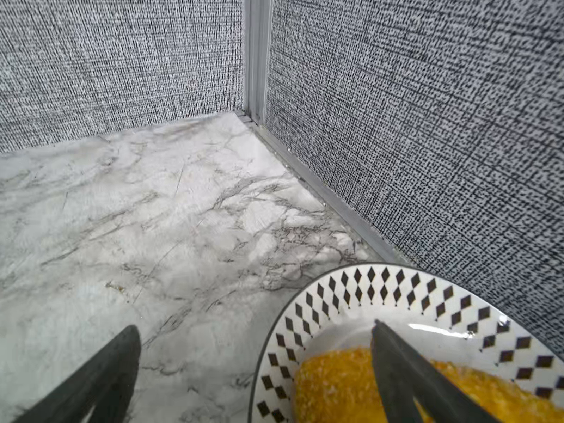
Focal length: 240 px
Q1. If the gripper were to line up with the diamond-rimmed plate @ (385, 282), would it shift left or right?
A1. right

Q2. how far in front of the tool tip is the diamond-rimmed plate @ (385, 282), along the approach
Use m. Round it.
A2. 0.09m

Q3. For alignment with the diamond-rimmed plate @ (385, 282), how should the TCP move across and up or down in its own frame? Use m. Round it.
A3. right by 0.10m, down by 0.05m

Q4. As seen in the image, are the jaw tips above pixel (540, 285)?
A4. no

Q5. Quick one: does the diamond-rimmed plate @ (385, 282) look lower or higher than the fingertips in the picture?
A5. higher

